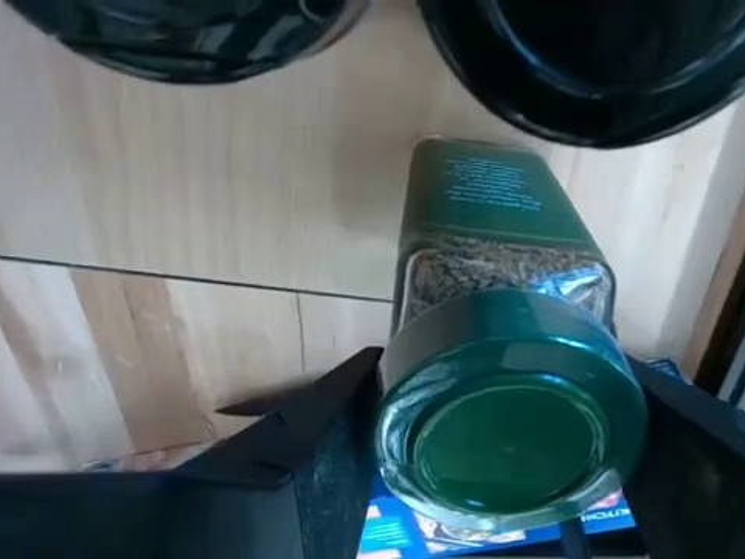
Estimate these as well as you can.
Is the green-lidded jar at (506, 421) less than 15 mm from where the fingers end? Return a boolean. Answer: False
